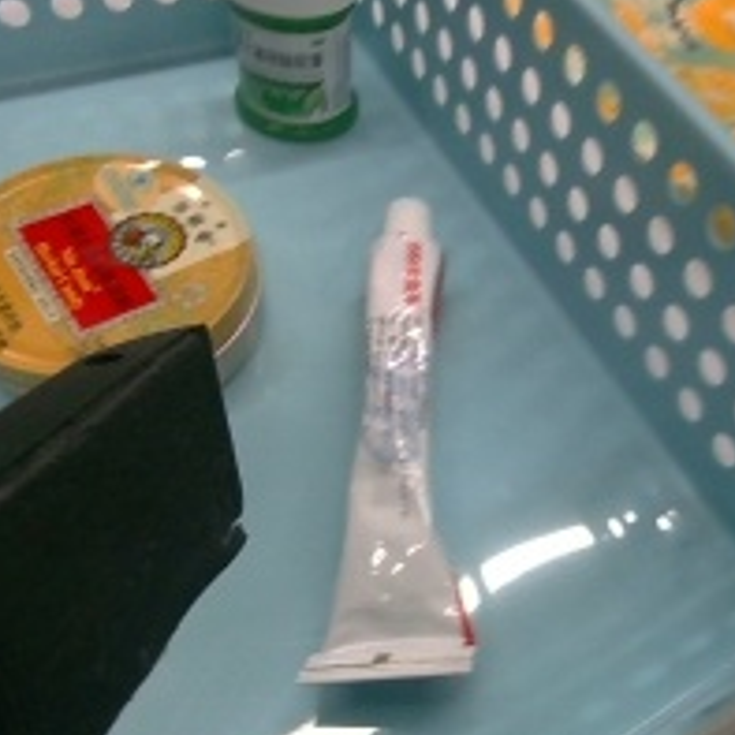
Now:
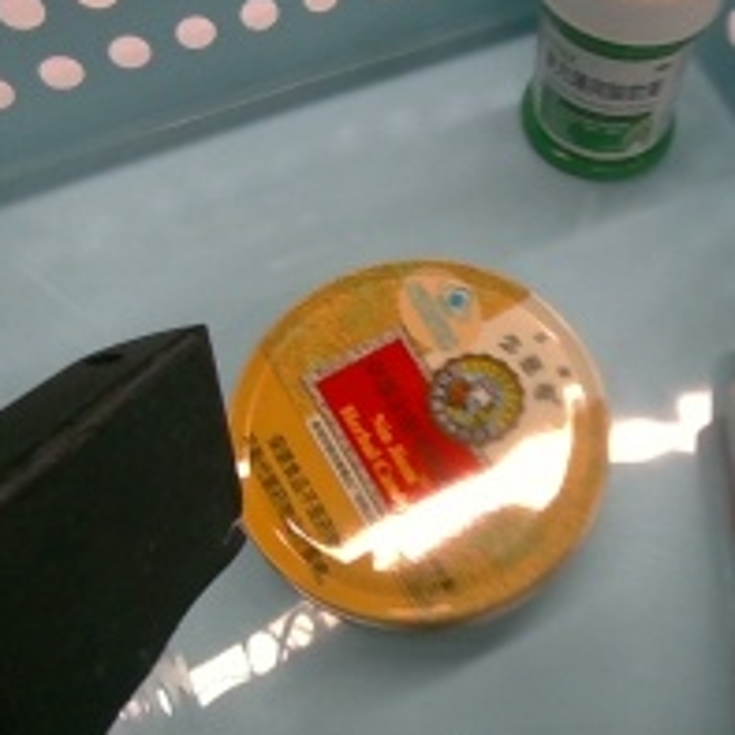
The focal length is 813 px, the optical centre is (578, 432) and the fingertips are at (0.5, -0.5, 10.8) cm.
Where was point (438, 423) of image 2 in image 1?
[115, 255]
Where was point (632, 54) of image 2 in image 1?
[294, 27]
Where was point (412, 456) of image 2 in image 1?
[90, 274]
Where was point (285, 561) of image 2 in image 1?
out of view
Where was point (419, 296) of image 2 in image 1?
[112, 177]
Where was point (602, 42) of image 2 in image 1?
[267, 17]
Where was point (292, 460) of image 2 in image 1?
out of view
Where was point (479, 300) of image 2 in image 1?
[159, 180]
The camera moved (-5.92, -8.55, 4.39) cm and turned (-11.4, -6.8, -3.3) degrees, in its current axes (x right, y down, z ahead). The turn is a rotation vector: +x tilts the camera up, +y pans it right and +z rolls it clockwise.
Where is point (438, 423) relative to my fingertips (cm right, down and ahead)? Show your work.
Match in image 1: (115, 255)
Lens distortion: small
Without the rotation = (115, 255) rotated by (11.4, 6.8, 3.3) degrees = (225, 67)
Parallax in y = 67 - 423 = -356 px
Pixels from centre = 67 - 432 = -365 px
Depth = (focal length × move down - pixels from centre × move ahead) / parallax = (813 × (-8.55) - (-365) × 4.39) / (-356) = (-6951.15 - (-1602.35)) / (-356) = -5348.8 / (-356) = 15.0 cm
Right of the camera = (x - centre x) × depth / focal length = (438 - 578) × 15.0 / 813 = -2.6 cm
Down from the camera = (y - centre y) × depth / focal length = (423 - 432) × 15.0 / 813 = -0.2 cm
Offset = (right, down, depth) - fingertips = (-2.6, -0.2, 15.0) - (0.5, -0.5, 10.8) = (-3.1, 0.3, 4.2) cm
Between the fingers? no
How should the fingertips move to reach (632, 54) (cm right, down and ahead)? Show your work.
Match in image 1: (294, 27)
Lens distortion: small
Without the rotation = (294, 27) rotated by (11.4, 6.8, 3.3) degrees = (399, -196)
Parallax in y = -196 - 54 = -250 px
Pixels from centre = -196 - 432 = -628 px
Depth = (focal length × move down - pixels from centre × move ahead) / parallax = (813 × (-8.55) - (-628) × 4.39) / (-250) = (-6951.15 - (-2756.92)) / (-250) = -4194.23 / (-250) = 16.8 cm
Right of the camera = (x - centre x) × depth / focal length = (632 - 578) × 16.8 / 813 = 1.1 cm
Down from the camera = (y - centre y) × depth / focal length = (54 - 432) × 16.8 / 813 = -7.8 cm
Offset = (right, down, depth) - fingertips = (1.1, -7.8, 16.8) - (0.5, -0.5, 10.8) = (0.6, -7.3, 6.0) cm
Between the fingers? no
